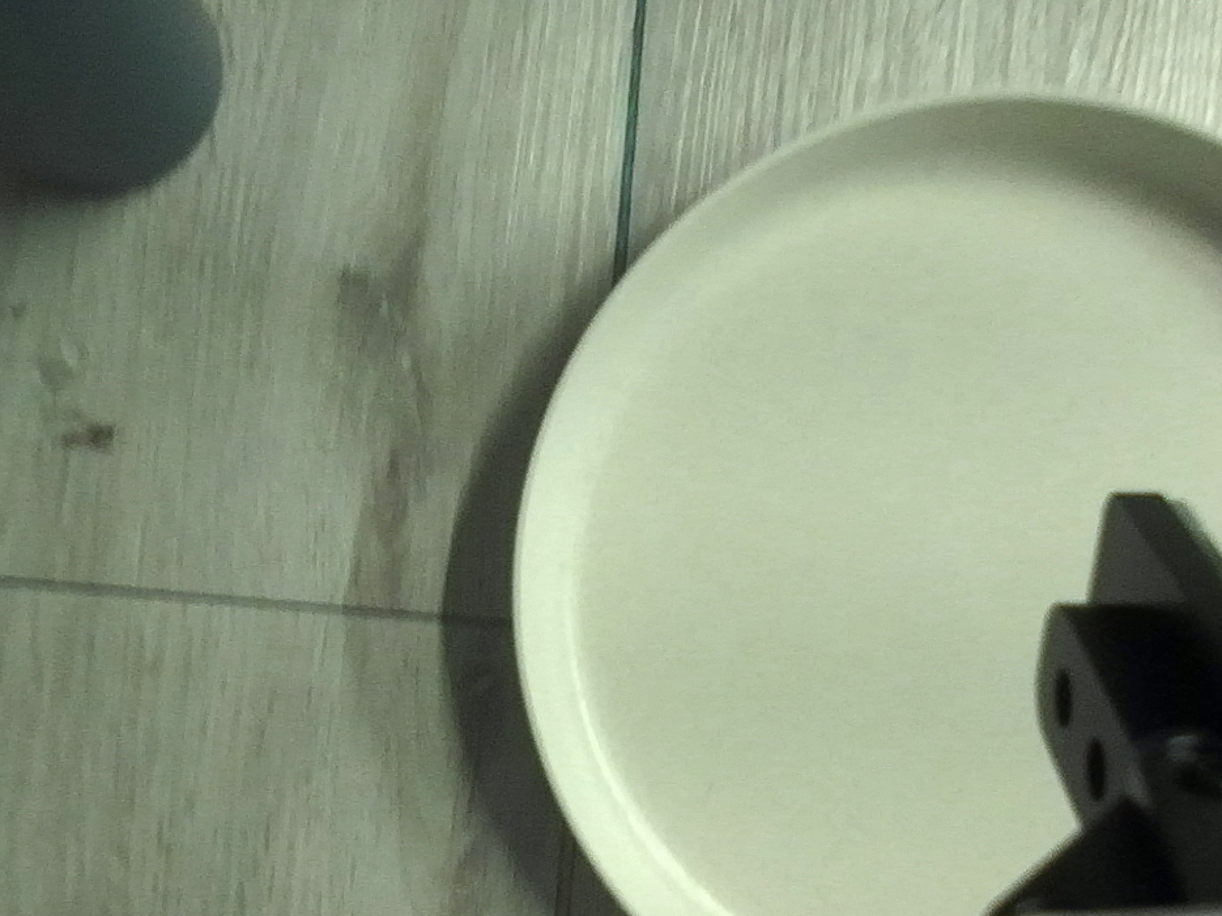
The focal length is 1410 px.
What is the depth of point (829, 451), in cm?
36.8
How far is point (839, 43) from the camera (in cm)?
36.7
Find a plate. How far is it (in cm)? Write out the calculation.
Position in the image: (953, 333)
Opposite edges: (629, 912), (1113, 109)
Size in the image = √((1113 - 629)² + (912 - 109)²) = 938 px
Real size ≈ 23.4 cm
Depth = focal length × real size / size in the image = 1410 × 23.4 / 938 = 35.2 cm
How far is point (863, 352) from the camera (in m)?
0.367
